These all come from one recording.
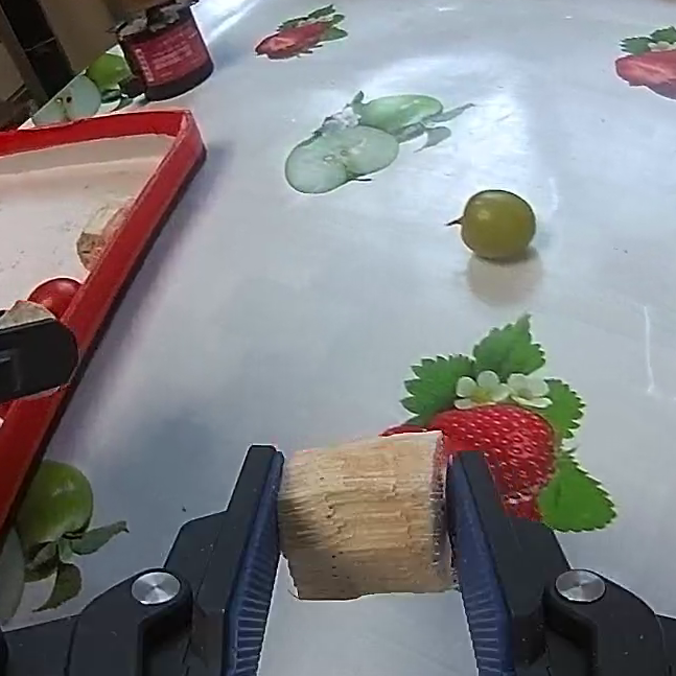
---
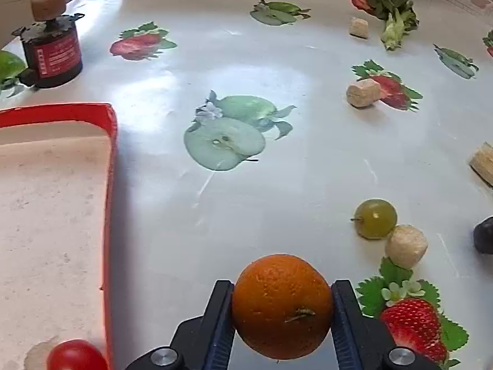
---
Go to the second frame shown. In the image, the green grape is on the right.
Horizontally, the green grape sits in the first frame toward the right.
